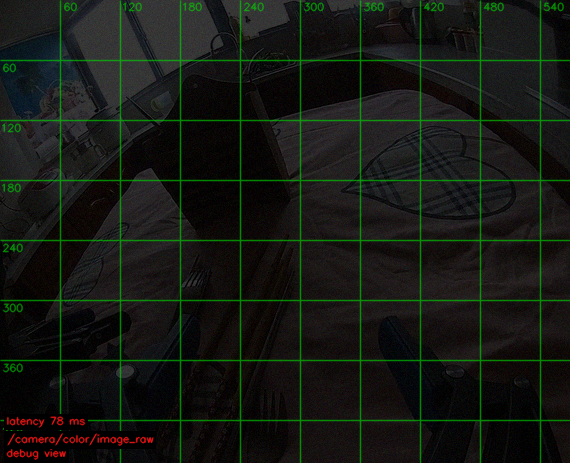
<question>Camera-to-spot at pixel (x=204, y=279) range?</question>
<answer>approximately 257 millimeters</answer>
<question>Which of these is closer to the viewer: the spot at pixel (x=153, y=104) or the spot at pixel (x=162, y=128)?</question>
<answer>the spot at pixel (x=162, y=128)</answer>
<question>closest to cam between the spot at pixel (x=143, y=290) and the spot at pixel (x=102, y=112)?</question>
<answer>the spot at pixel (x=143, y=290)</answer>
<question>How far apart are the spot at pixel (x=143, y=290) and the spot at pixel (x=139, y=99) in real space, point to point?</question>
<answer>approximately 2124 millimeters</answer>
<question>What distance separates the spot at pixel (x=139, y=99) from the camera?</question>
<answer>approximately 1743 millimeters</answer>
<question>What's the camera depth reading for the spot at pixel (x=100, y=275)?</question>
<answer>approximately 347 millimeters</answer>
